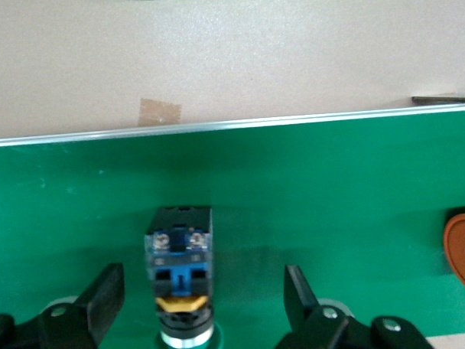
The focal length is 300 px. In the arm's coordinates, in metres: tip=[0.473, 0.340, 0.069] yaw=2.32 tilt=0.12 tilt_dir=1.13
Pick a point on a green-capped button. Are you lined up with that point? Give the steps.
Green-capped button: at (179, 276)
Where the gripper would land: (206, 274)
Offset right in the picture ≈ -0.011 m
Offset up in the picture ≈ 0.017 m
Picture right, in the arm's axes = (cos(yaw), sin(yaw)) = (cos(2.32), sin(2.32)) = (-0.681, 0.732)
Picture up, in the arm's axes = (-sin(yaw), cos(yaw)) = (-0.732, -0.681)
Move = offset right * picture right + offset up * picture up = -0.011 * (-0.681, 0.732) + 0.017 * (-0.732, -0.681) = (-0.005, -0.020) m
Target = tip + move = (0.473, 0.340) + (-0.005, -0.020) = (0.468, 0.320) m
Length of the move = sqrt((-0.005)^2 + (-0.020)^2) = 0.021 m
Lined up (within 0.02 m)? 0.021 >= 0.02, so no
